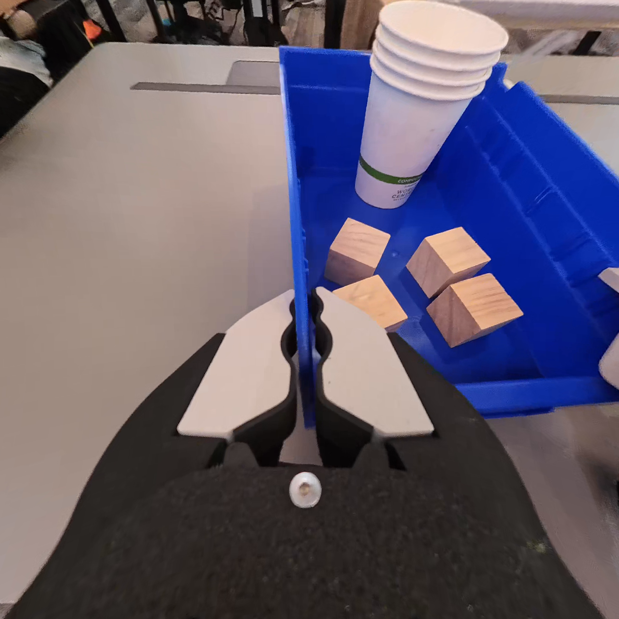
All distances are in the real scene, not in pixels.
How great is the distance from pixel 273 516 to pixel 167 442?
0.031 metres

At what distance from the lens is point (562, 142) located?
19.3 cm

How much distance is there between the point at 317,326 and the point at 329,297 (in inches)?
0.81

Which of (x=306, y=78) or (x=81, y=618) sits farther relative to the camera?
(x=306, y=78)

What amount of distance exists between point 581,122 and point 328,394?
23.09 inches

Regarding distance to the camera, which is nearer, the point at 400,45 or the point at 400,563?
the point at 400,563

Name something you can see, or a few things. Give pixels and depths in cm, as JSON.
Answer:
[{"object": "blue plastic bin", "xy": [522, 174], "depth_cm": 21.9}, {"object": "grey table", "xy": [140, 234], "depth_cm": 27.1}]

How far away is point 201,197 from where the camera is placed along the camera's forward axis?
0.980 feet

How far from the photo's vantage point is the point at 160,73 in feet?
1.447

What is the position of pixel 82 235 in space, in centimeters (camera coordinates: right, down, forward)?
(-23.7, -7.7, 27.1)

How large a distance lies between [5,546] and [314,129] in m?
0.393

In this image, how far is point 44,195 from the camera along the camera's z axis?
29.8cm

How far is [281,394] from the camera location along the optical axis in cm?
7.2

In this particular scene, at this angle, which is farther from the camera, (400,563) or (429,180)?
(429,180)

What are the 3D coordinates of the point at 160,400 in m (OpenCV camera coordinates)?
(-0.040, 0.025, 0.070)

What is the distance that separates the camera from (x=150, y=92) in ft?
1.348

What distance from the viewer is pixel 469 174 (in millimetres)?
267

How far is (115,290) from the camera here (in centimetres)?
23.9
